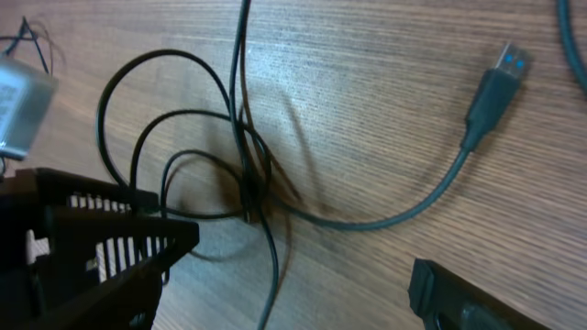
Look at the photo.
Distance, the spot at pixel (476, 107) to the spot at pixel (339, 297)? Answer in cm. 12.7
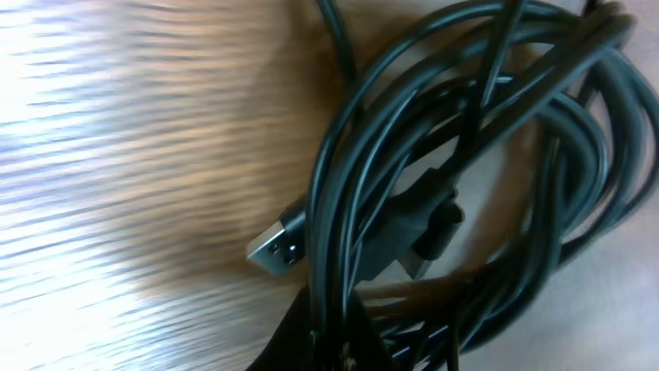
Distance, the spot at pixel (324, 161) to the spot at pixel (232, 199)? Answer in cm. 2.5
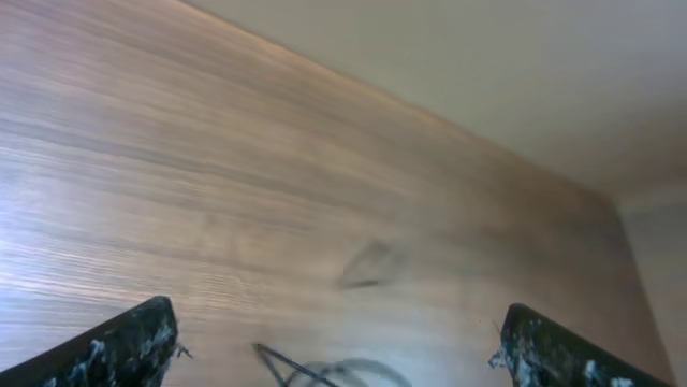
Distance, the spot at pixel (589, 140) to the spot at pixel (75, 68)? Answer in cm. 83.3
